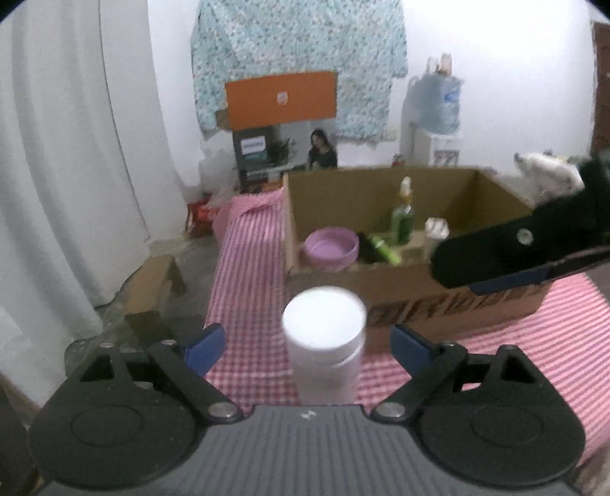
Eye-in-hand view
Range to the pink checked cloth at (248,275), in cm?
38.5
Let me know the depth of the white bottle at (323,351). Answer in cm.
15.7
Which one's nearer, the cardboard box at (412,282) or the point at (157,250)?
cardboard box at (412,282)
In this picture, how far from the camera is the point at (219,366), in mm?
270
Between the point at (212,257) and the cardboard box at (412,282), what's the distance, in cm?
114.6
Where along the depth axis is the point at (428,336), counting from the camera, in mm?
264
